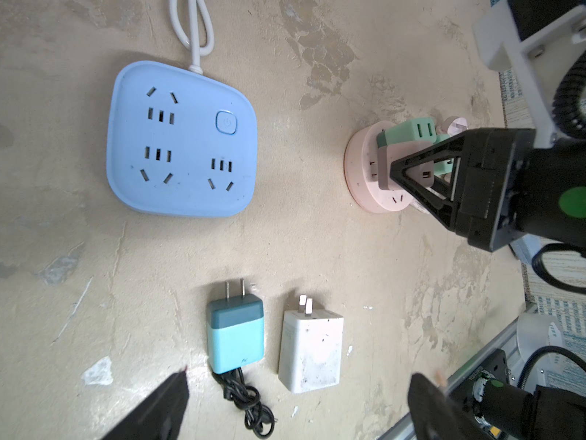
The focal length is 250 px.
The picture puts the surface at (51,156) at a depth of 6.2 in.
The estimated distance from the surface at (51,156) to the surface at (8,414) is 5.8 in.
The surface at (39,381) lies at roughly 6.3 in from the camera.
